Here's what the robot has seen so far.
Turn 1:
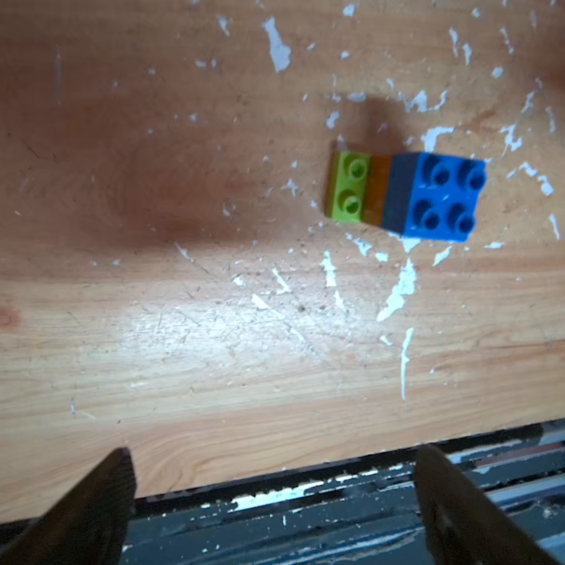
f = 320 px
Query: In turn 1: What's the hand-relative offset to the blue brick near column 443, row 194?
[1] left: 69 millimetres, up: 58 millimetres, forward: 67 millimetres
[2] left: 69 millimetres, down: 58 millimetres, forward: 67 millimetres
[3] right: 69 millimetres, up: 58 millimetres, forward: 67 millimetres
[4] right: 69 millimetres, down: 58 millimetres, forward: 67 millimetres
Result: [3]
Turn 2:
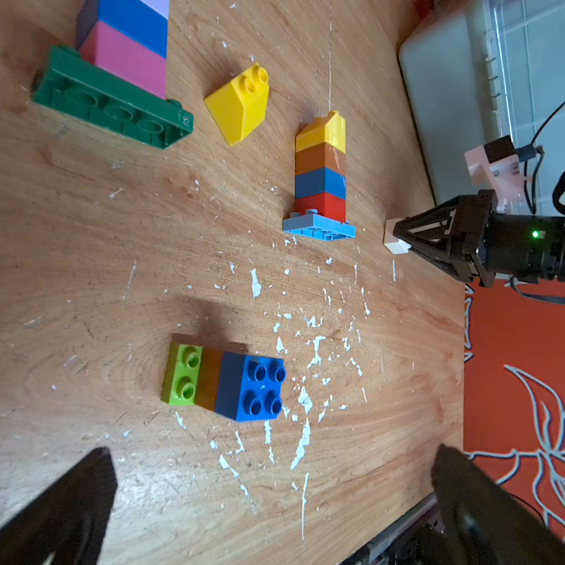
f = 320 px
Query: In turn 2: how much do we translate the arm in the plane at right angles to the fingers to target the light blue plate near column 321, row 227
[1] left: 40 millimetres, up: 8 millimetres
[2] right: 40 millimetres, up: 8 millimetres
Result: [2]
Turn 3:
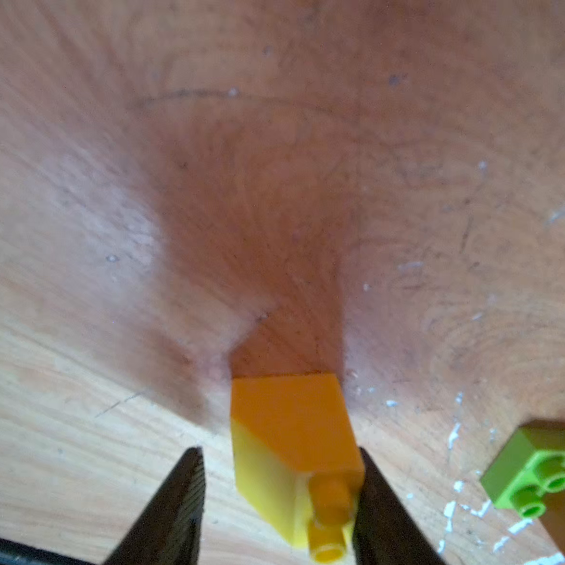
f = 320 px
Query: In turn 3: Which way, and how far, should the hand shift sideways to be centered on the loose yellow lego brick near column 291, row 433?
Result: Right: 5 millimetres.
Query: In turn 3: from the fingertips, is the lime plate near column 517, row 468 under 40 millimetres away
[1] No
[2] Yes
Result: [1]
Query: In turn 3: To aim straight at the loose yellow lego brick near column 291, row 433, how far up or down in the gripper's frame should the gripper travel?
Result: Up: 19 millimetres.
